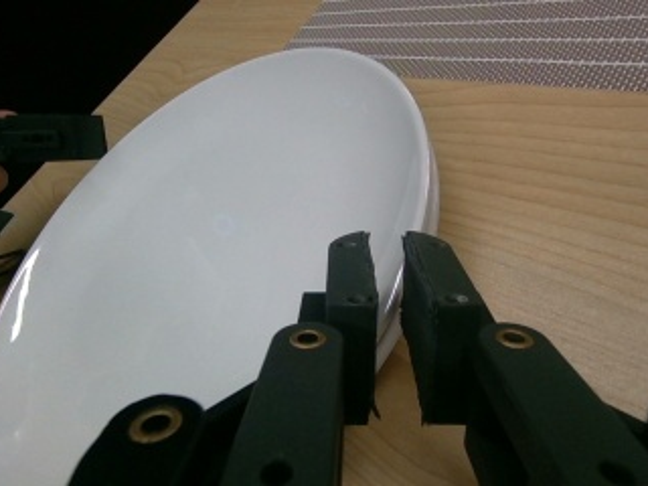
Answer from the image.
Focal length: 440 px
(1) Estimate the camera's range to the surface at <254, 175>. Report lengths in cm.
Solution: 21
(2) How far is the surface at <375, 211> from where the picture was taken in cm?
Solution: 15
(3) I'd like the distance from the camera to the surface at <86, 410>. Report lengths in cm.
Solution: 18
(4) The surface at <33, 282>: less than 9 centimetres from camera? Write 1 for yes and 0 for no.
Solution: 0
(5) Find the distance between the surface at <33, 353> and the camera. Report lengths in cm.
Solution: 19
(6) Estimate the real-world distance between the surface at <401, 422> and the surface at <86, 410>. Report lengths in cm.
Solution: 13
